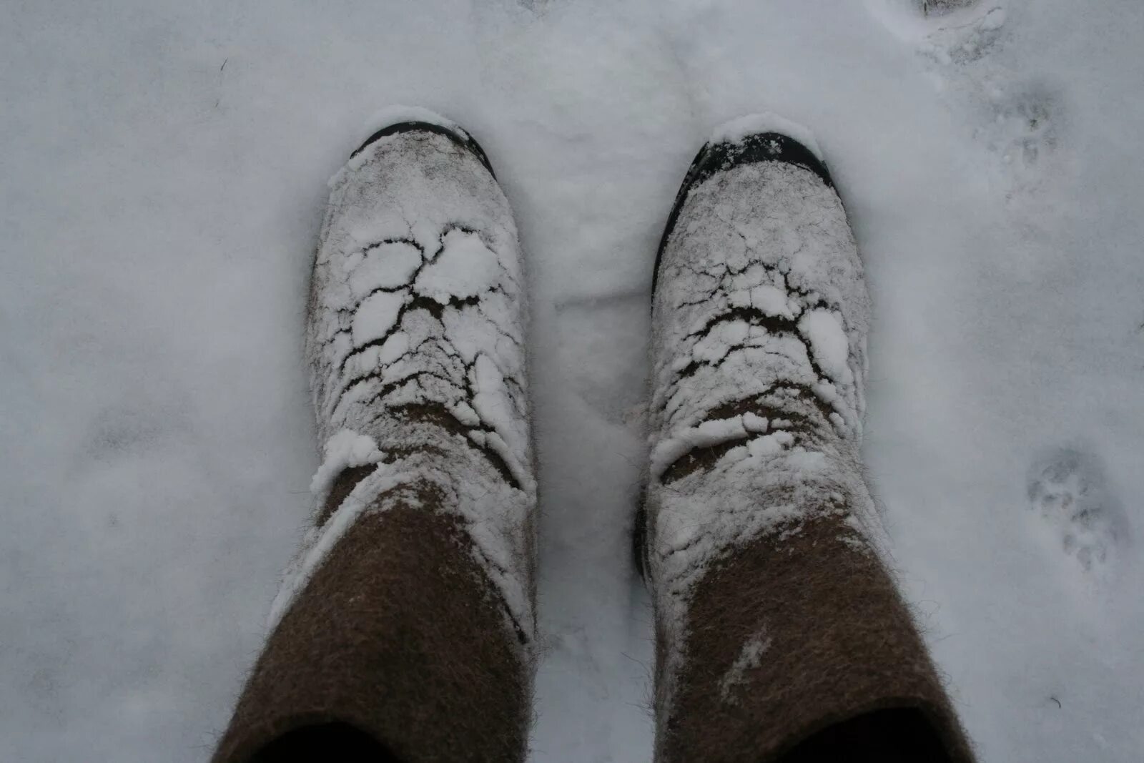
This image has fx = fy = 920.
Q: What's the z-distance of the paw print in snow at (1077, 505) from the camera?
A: approximately 44.3 cm
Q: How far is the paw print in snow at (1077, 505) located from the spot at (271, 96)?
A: approximately 44.0 cm
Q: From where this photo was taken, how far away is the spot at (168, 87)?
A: approximately 45.6 cm
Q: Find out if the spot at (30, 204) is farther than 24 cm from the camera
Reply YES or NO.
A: YES
